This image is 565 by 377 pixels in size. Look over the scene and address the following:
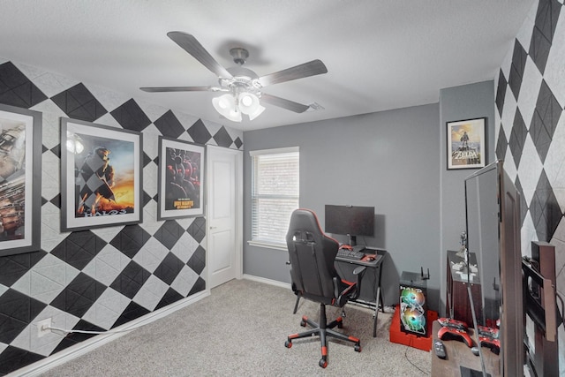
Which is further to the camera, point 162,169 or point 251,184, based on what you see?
point 251,184

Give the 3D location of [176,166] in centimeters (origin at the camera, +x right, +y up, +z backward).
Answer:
(-127, 26, -313)

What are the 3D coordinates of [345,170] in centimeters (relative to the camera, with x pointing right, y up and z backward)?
(81, 23, -336)

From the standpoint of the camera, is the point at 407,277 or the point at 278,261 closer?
the point at 407,277

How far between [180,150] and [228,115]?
1616 mm

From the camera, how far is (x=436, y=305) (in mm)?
2770

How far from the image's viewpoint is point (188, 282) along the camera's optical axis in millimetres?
3283

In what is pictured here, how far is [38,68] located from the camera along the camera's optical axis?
206 cm

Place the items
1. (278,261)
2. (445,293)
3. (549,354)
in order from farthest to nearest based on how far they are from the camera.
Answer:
(278,261)
(445,293)
(549,354)

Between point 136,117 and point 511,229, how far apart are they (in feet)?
10.1

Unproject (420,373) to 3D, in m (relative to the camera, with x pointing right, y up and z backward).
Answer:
(1.07, -1.43, -2.02)

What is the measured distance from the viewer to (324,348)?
2227mm

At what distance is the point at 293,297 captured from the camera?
11.3 feet

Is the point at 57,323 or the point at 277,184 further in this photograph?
the point at 277,184

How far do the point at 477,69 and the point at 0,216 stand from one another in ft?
12.2

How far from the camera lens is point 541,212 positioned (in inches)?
50.1

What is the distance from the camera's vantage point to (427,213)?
2859 millimetres

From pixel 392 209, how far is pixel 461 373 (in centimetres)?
202

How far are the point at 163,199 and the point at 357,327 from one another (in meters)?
2.53

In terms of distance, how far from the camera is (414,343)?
92.4 inches

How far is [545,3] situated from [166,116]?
3.16 metres

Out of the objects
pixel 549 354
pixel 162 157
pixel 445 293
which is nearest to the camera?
pixel 549 354

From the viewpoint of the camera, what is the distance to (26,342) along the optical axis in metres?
1.99
